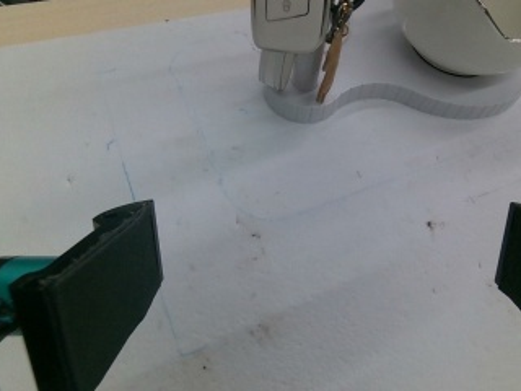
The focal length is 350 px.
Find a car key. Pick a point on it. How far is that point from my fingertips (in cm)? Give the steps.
Where the fingertips would meet: at (323, 218), depth: about 11.4 cm
Car key: at (288, 20), depth: about 18.8 cm
Forward = object depth - fingertip depth = 18.8 - 11.4 = 7.4 cm
Right of the fingertips: about -1.2 cm
Down from the fingertips: about -10.1 cm
Straight-line distance = sqrt(forward^2 + right^2 + down^2) = sqrt(7.4^2 + (-1.2)^2 + (-10.1)^2) = 12.6 cm
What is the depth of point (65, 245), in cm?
19.9
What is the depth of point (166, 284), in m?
0.20
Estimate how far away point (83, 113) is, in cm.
24.4
